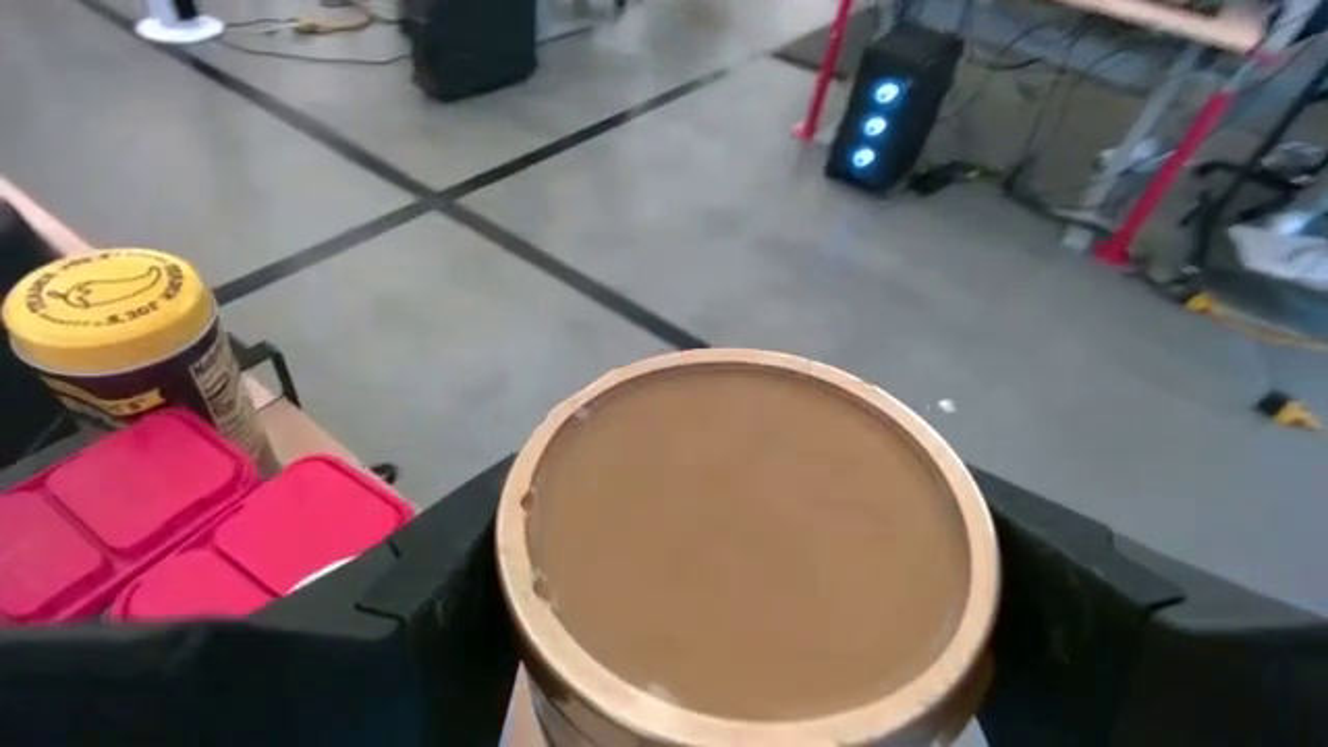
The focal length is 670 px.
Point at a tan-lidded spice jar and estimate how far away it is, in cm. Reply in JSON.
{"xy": [748, 542], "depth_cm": 8.6}
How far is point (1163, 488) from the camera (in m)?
1.61
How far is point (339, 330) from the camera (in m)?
1.60
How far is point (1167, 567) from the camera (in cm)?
6.7
